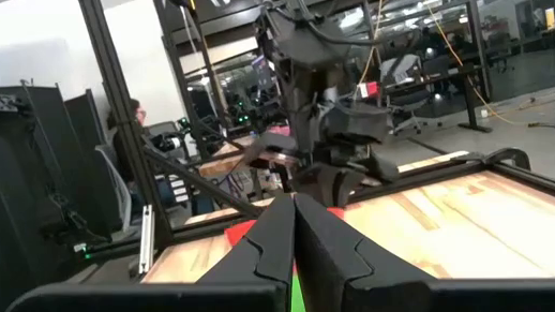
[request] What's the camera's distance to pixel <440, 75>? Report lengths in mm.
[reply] 3660 millimeters
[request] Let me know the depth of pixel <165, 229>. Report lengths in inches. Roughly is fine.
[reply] 31 inches
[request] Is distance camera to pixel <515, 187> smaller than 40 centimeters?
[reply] no
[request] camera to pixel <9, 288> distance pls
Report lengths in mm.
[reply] 2210 millimeters
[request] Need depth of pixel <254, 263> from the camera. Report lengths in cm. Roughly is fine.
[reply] 6 centimeters
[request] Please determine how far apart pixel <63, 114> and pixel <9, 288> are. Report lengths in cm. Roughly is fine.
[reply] 157 centimeters
